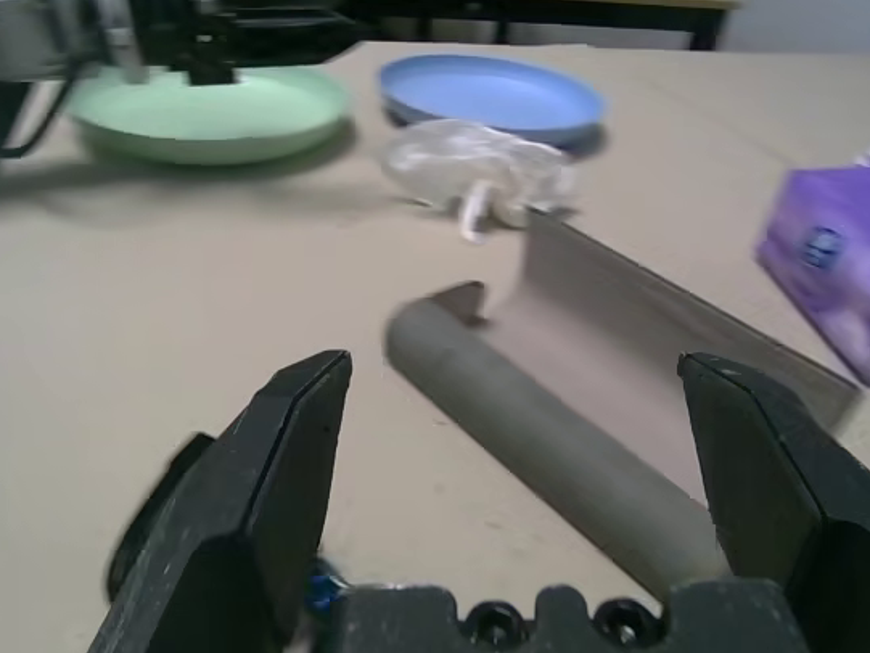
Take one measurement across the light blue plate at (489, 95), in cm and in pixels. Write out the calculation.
Physical size ≈ 18.1 cm
Edges: (381, 78), (601, 114)
Size in the image = √((601 - 381)² + (114 - 78)²) = 223 px
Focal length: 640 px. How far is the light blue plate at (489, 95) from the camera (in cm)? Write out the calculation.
Depth = focal length × physical size / size in the image = 640 × 18.1 / 223 = 51.9 cm
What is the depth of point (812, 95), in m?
0.729
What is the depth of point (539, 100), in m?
0.565
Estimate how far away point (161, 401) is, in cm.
23.1
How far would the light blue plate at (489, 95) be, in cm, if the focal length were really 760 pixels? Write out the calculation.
Depth = focal length × physical size / size in the image = 760 × 18.1 / 223 = 61.7 cm
